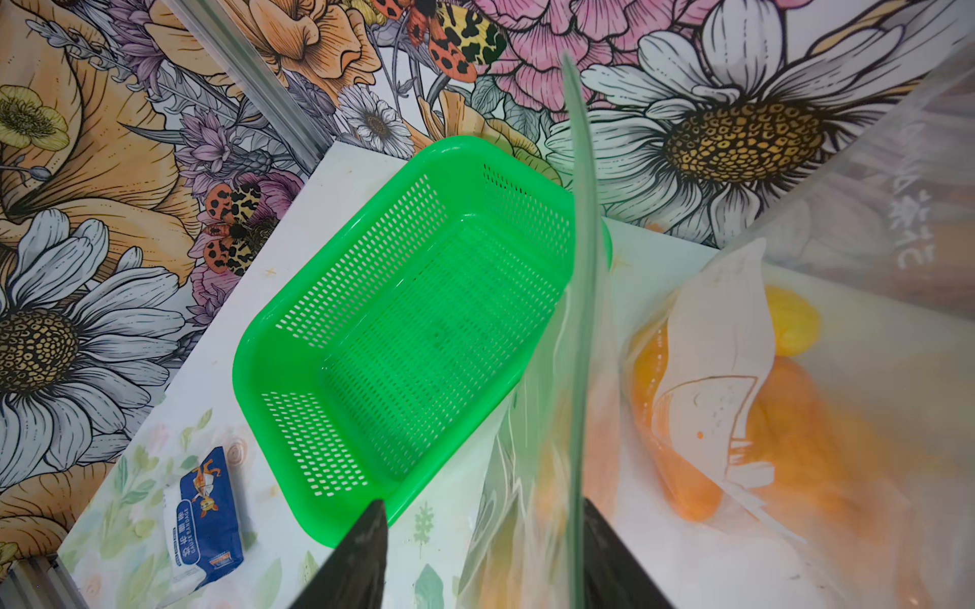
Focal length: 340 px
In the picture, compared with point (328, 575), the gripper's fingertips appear higher.
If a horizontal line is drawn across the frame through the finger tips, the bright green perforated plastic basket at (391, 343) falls above it.
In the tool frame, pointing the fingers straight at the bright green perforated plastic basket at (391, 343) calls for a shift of 4.4 inches to the left and 5.1 inches down.
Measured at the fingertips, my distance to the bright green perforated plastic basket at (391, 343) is 13.8 inches.
